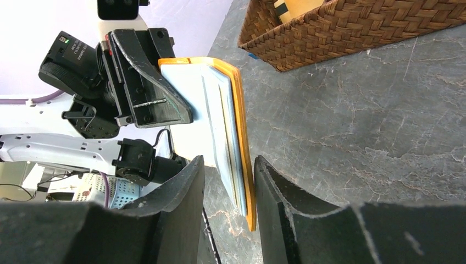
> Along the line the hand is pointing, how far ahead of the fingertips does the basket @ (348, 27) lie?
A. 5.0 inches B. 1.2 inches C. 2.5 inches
A
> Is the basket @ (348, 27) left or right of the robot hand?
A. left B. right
B
